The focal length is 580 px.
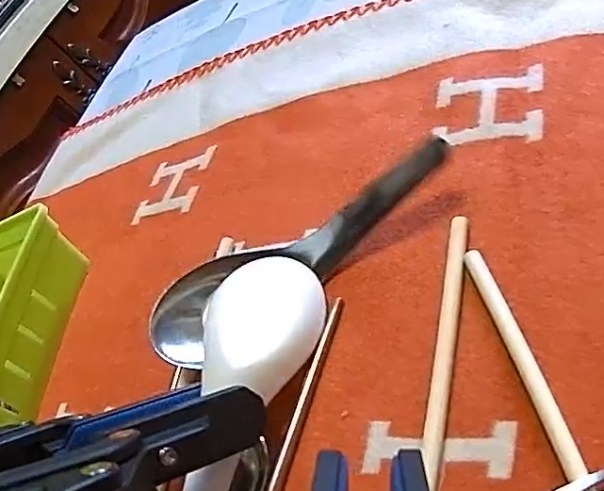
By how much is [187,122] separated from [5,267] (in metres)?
0.160

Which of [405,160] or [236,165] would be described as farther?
[236,165]

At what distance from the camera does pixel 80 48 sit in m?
0.649

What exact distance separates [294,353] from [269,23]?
278 millimetres

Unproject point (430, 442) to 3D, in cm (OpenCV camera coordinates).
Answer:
(3.5, 5.5, 15.1)

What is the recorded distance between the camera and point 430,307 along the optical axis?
0.592 ft

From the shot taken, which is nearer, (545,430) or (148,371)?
(545,430)

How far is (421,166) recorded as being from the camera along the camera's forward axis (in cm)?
20.5

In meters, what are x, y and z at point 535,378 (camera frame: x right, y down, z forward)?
(0.063, 0.035, 0.143)

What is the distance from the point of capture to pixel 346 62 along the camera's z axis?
0.953 feet

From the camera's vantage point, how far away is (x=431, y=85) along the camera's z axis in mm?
243

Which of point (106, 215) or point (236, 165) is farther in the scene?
point (106, 215)

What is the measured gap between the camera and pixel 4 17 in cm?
61.7

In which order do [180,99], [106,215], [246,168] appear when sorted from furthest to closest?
[180,99] > [106,215] > [246,168]

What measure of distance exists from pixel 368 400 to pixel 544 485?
6.2cm

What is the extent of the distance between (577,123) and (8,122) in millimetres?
565

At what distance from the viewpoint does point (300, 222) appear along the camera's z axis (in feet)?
0.779

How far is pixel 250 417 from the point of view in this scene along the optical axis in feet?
0.531

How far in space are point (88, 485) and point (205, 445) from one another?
0.175 ft

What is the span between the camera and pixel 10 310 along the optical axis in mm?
268

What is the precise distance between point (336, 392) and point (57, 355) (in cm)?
18.1

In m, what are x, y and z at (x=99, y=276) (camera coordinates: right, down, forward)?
(-0.113, 0.015, 0.306)

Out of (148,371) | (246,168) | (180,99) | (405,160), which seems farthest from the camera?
(180,99)
